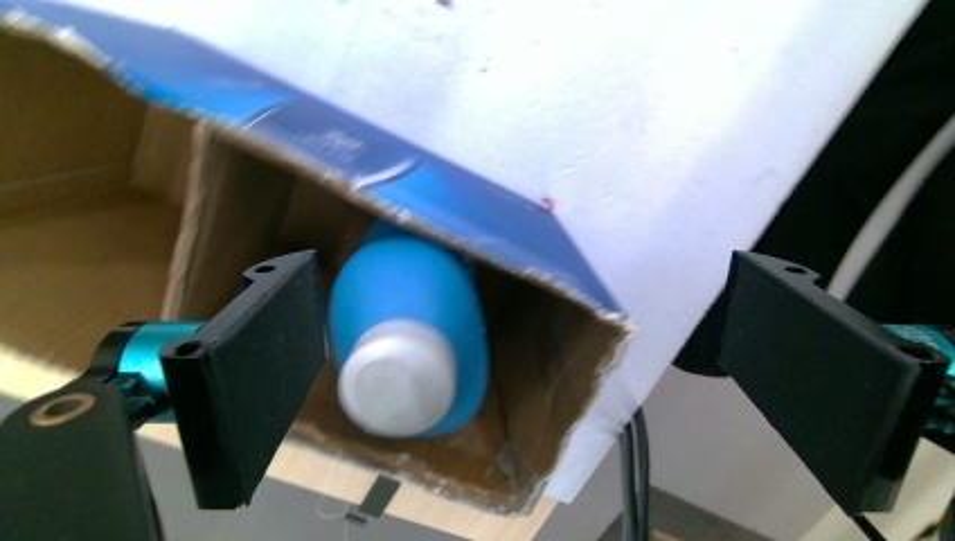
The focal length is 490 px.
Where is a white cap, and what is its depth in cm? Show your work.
Pixel: (399, 373)
Edge pixels: (338, 378), (456, 378)
Size in pixels = 456 - 338 = 118 px
Actual size: about 3.3 cm
Distance from the camera = focal length * actual size / size in pixels = 490 * 3.3 / 118 = 13.7 cm
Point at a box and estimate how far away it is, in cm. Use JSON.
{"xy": [147, 233], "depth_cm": 26.9}
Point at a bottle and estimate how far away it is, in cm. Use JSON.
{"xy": [406, 321], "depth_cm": 14.6}
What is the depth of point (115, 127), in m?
0.269
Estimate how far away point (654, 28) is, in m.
0.286
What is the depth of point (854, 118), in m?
0.338
